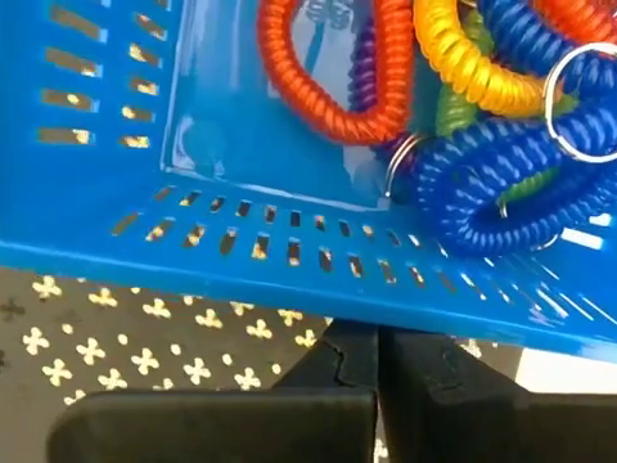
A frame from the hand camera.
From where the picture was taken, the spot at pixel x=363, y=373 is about 6.3 cm away.
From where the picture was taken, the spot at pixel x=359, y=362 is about 6.6 cm away.
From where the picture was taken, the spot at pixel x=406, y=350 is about 7.0 cm away.
